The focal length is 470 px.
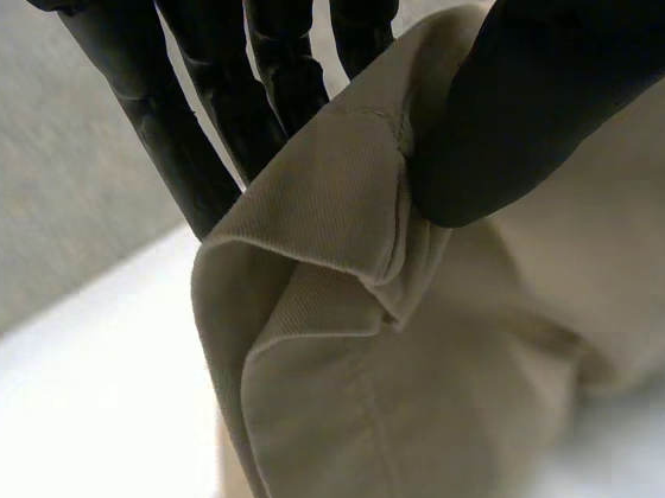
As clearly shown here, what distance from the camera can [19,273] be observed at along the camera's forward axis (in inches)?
26.71

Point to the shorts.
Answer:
(382, 427)

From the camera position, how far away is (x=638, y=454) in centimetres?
17.3

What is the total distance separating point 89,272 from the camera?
2.336 feet

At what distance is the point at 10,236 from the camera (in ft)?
2.162

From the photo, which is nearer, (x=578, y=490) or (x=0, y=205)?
(x=578, y=490)

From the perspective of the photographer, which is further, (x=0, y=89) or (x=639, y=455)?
(x=0, y=89)

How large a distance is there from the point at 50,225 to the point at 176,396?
0.491 m

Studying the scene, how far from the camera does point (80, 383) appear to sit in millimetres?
379

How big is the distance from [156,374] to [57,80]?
0.470 metres

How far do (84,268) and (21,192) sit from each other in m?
0.136

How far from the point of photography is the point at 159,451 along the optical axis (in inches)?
11.15

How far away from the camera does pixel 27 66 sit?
589mm

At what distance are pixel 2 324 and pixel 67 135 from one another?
0.948 feet

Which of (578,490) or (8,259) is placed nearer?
(578,490)

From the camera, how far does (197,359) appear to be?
0.331 meters

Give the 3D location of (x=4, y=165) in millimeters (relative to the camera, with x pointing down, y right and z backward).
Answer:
(-112, -437, -628)

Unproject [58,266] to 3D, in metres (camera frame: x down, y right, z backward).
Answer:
(0.025, -0.403, -0.696)
